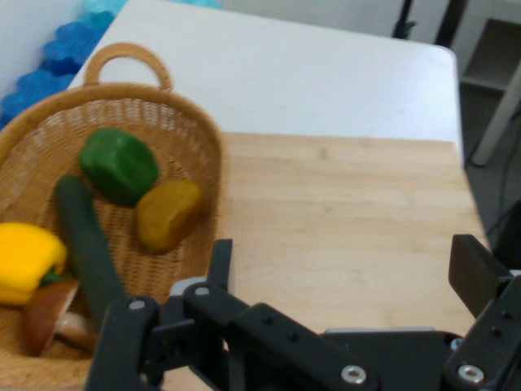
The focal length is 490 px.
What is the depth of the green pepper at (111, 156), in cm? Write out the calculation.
Physical size ≈ 8.9 cm
Edges: (90, 135), (147, 192)
Size in the image = sqrt((147 - 90)^2 + (192 - 135)^2) = 81 px
Depth = focal length * physical size / size in the image = 490 * 8.9 / 81 = 53.8 cm
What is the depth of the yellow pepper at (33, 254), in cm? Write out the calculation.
Physical size ≈ 6.7 cm
Edges: (33, 225), (33, 292)
Size in the image = 292 - 225 = 67 px
Depth = focal length * physical size / size in the image = 490 * 6.7 / 67 = 49.0 cm
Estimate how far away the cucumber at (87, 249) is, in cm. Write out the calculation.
Physical size ≈ 3.8 cm
Edges: (70, 256), (106, 242)
Size in the image = sqrt((106 - 70)^2 + (256 - 242)^2) = 39 px
Depth = focal length * physical size / size in the image = 490 * 3.8 / 39 = 47.7 cm
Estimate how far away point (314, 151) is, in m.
0.683
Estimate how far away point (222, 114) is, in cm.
73.9
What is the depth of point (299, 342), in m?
0.106
